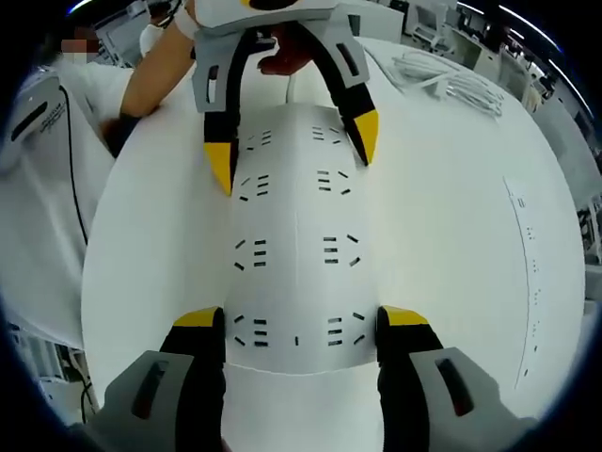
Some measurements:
How far into the scene is the spot at pixel <372, 84>, counting from the camera? (in meters) Answer in JSON.
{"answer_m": 0.216}
How far into the scene is the spot at pixel <363, 223>, counting from the camera? (in meters) Answer in JSON.
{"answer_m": 0.123}
How far into the scene is the spot at pixel <350, 312>, counting from the camera? (in meters) Answer in JSON.
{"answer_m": 0.099}
